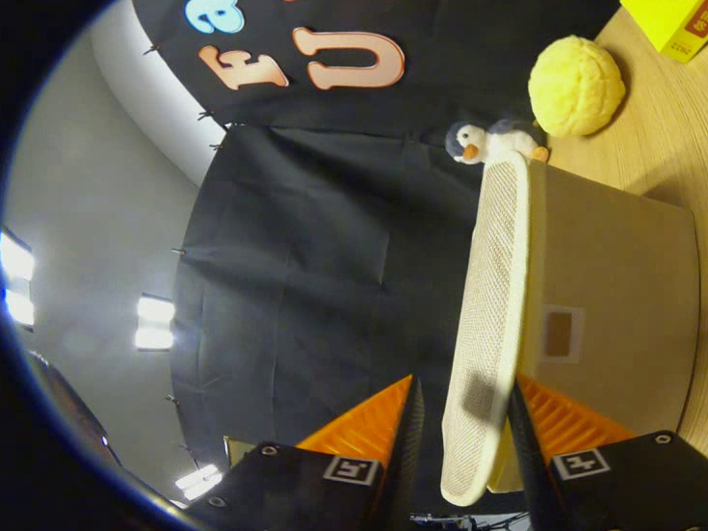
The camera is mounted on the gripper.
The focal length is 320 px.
For this image, is the camera closer to the beige storage box at (621,293) or not, when compared with the small penguin toy at (487,144)? Format: JSON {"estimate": true}
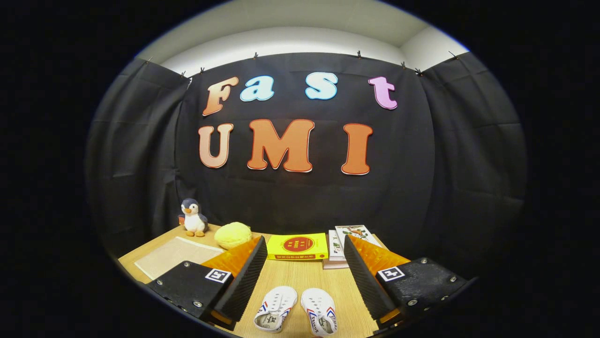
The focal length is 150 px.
For this image, is the camera closer to the table at (300,281) or not, when compared with the spot at pixel (329,66)? Format: JSON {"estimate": true}
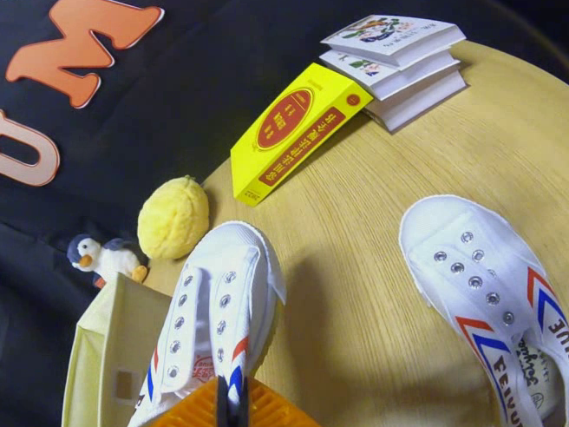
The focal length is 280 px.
For this image, is the camera closer to the table at (361,225) or not, when compared with the open storage box at (105,355)? Format: JSON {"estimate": false}
